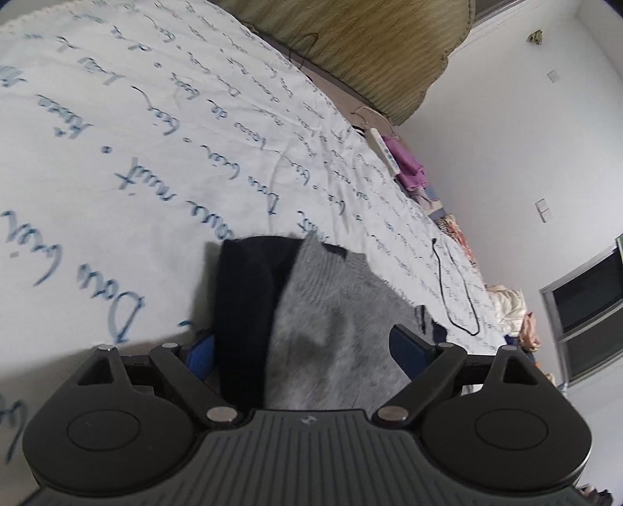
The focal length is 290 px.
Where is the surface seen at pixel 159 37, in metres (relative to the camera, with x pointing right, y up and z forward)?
(-0.150, 0.221, 0.201)

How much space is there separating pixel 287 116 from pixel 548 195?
226.1cm

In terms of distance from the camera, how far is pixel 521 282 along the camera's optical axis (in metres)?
1.84

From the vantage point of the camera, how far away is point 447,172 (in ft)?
6.35

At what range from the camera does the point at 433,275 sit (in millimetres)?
536

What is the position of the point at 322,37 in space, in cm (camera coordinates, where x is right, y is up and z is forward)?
(4.6, 72.1, 75.1)

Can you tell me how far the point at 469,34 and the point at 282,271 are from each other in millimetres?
1712

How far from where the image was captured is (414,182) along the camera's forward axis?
961 mm

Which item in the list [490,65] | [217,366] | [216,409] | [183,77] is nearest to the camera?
[216,409]

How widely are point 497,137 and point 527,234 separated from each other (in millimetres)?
761

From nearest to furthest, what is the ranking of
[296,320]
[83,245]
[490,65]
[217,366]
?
[83,245] < [217,366] < [296,320] < [490,65]

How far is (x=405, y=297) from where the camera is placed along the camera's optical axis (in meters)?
0.37

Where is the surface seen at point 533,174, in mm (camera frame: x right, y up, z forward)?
(1688, 627, 1634)

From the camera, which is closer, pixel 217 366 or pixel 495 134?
pixel 217 366

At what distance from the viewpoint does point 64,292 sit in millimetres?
87

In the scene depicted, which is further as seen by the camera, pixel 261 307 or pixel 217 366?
pixel 261 307

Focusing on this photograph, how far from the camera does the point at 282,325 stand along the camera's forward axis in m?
0.15

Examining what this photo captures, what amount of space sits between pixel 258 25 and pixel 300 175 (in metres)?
0.63

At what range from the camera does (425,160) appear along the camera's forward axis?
199.8 cm

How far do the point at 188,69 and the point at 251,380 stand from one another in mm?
275

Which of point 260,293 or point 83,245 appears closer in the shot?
point 83,245

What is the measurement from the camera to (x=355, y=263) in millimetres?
286
